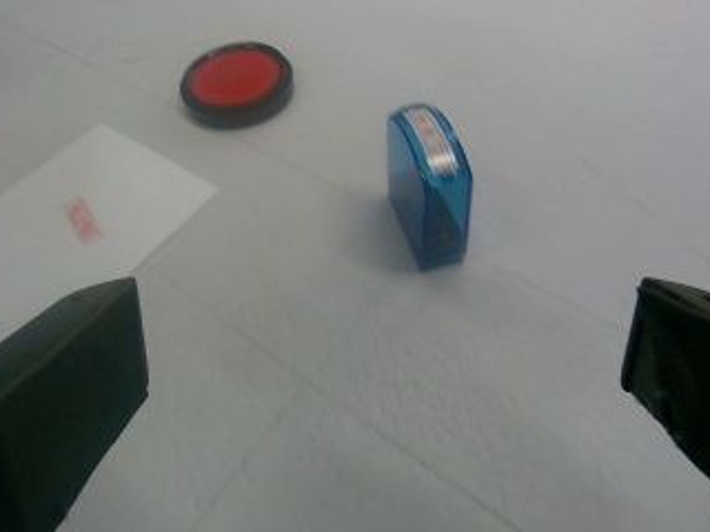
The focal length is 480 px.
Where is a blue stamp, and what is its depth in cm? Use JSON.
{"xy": [429, 187], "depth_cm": 17.8}
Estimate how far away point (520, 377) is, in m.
0.189
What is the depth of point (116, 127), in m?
0.293
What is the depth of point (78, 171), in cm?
27.3
